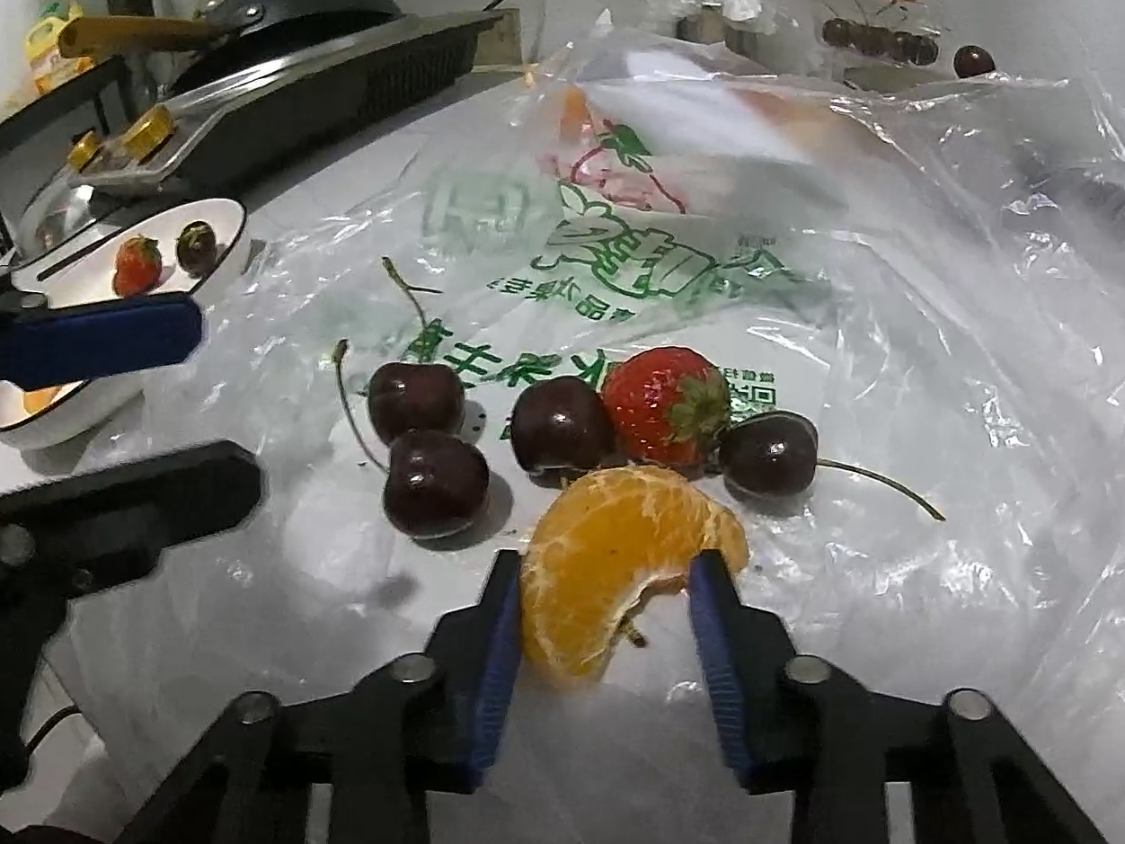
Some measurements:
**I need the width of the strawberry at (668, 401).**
3 cm, roughly.

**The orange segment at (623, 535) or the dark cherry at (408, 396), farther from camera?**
The dark cherry is more distant.

